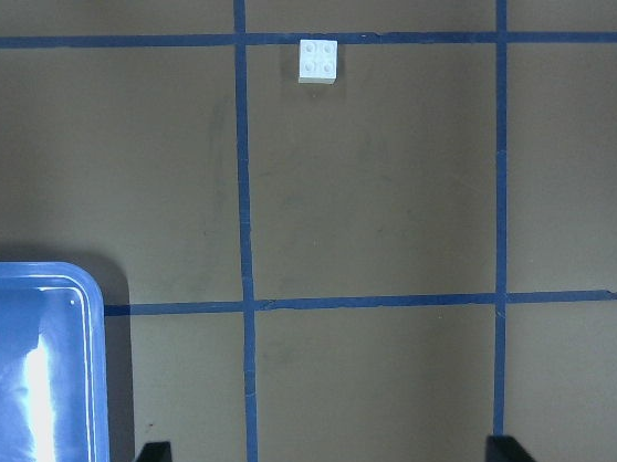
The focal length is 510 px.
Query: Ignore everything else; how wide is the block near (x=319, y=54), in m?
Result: A grasp on the block near (x=319, y=54) requires a jaw opening of about 0.031 m.
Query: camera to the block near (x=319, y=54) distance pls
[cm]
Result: Looking through the camera, the block near (x=319, y=54) is about 44.0 cm away.
